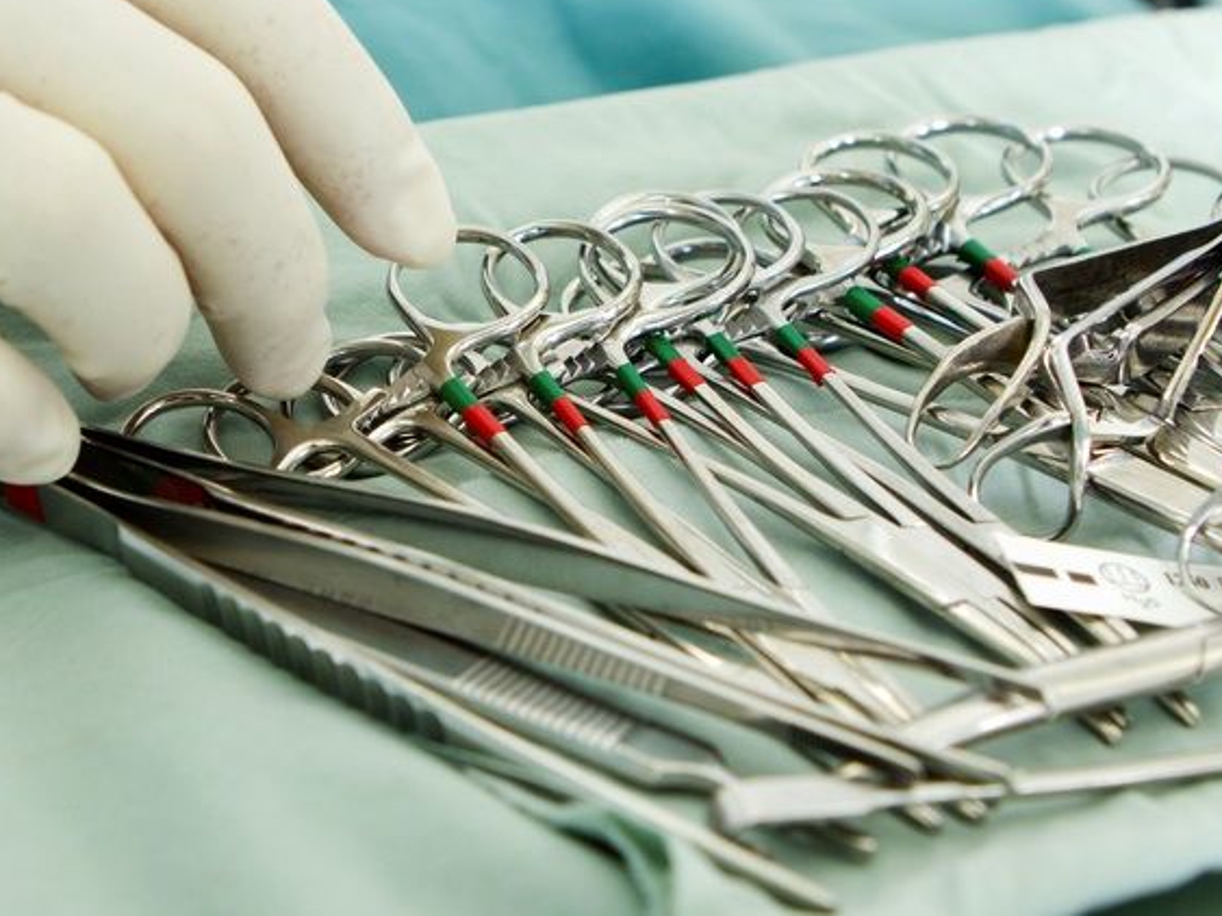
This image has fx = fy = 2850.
**Give me the range from the camera to the long flat forceps seen at x=389, y=687.
A. 189 mm
B. 1935 mm
C. 891 mm
D. 410 mm**
D

